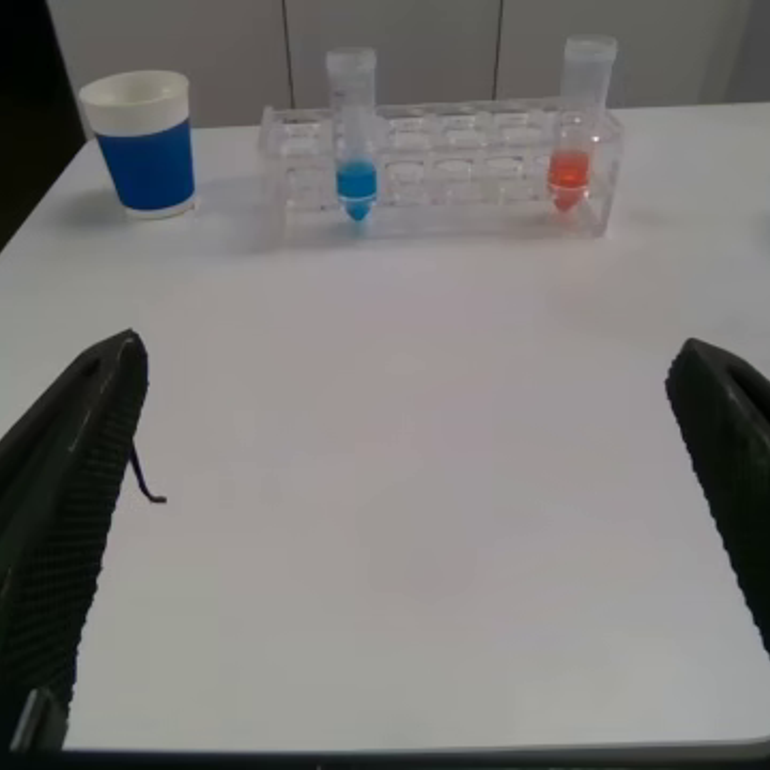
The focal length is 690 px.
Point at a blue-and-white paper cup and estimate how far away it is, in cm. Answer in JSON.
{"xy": [133, 103], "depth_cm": 47.1}
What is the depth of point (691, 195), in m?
0.52
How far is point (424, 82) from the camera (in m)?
1.33
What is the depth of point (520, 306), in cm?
42.4
